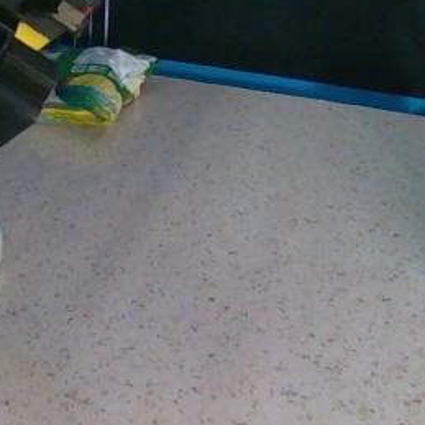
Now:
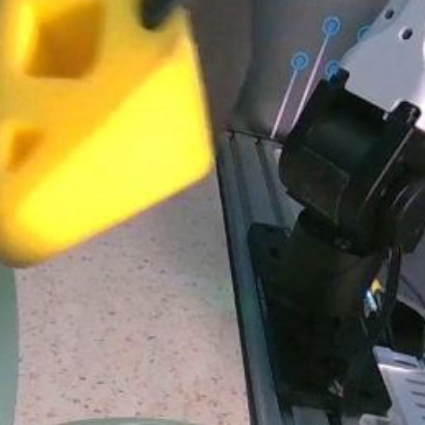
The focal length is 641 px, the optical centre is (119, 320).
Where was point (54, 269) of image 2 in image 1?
[278, 232]
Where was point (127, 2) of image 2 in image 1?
out of view
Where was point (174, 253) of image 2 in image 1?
[409, 217]
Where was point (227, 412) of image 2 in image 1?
out of view
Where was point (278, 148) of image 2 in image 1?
out of view
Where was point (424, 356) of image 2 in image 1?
out of view
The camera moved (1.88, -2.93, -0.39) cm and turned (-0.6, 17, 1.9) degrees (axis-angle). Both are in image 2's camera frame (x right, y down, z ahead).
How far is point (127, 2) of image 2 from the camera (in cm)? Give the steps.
In image 1: out of view, so can't triangulate
Depth ≈ 7.7 cm
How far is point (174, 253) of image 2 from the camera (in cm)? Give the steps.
In image 1: (409, 217)
Lens distortion: small
With the camera's turn undone = (409, 217) rotated by (0.6, -17, -1.9) degrees = (199, 213)
Parallax in y = 213 − 253 = -40 px
Pixels from centre = 213 − 320 = -107 px
Depth = (focal length × move down − pixels from centre × move ahead) ÷ parallax = (641 × (-2.93) − (-107) × (-0.39)) ÷ (-40) = (-1878.13 − 41.73) ÷ (-40) = -1919.86 ÷ (-40) = 48.0 cm
